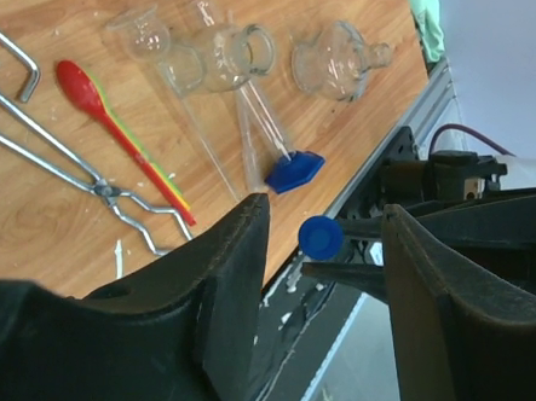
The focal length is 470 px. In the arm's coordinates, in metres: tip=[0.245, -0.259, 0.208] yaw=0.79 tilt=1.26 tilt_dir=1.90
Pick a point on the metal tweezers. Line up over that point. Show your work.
Metal tweezers: at (109, 192)
Going straight down, the gripper lands at: (37, 203)
Error right in the image ≈ 0.040 m
Error up in the image ≈ 0.009 m
Image right, in the arm's axes = (cos(yaw), sin(yaw)) = (cos(0.79), sin(0.79)) = (0.704, 0.710)
Image up, in the arm's axes = (-sin(yaw), cos(yaw)) = (-0.710, 0.704)
Move = error right · image right + error up · image up = 0.040 · (0.704, 0.710) + 0.009 · (-0.710, 0.704) = (0.022, 0.035) m
New position = tip + move = (0.245, -0.259) + (0.022, 0.035) = (0.267, -0.224) m
Length of the move = √(0.022² + 0.035²) = 0.041 m
Already lined up (within 0.02 m)? 0.041 ≥ 0.02, so no
